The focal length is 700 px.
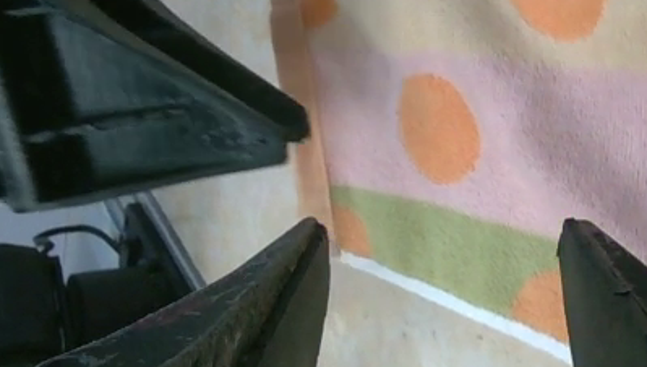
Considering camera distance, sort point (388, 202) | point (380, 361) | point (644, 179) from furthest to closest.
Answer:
point (380, 361)
point (388, 202)
point (644, 179)

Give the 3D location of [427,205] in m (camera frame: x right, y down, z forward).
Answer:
(0.040, 0.008, 0.271)

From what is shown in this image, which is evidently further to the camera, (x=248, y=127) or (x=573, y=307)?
(x=248, y=127)

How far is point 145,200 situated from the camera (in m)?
0.612

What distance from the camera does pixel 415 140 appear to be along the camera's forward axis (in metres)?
0.267

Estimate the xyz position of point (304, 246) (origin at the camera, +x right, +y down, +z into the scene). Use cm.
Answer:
(-0.3, 1.1, 12.9)

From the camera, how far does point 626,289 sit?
9.6 cm

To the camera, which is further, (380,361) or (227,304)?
(380,361)

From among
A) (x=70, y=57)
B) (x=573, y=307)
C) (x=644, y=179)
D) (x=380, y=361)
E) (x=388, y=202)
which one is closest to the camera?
(x=573, y=307)

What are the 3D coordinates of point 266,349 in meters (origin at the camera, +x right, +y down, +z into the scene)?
(-0.007, 0.023, 0.103)

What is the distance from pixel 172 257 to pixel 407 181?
1.081 ft

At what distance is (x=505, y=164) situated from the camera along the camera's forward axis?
0.230 metres

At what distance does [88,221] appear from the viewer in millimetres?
736

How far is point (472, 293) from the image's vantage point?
0.253 metres

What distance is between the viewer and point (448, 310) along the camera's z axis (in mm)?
290

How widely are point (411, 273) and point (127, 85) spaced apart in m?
0.127

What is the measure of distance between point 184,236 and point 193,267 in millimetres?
28

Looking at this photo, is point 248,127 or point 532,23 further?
point 248,127

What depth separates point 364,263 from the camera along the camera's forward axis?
31.6 cm

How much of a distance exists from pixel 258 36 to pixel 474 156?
220 millimetres

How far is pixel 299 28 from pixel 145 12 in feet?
0.215

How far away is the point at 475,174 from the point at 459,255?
0.109ft

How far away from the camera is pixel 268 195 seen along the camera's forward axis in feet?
1.409
